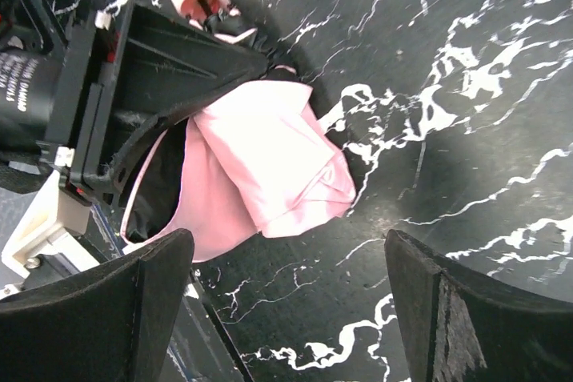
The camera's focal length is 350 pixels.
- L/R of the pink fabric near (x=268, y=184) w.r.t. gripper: left
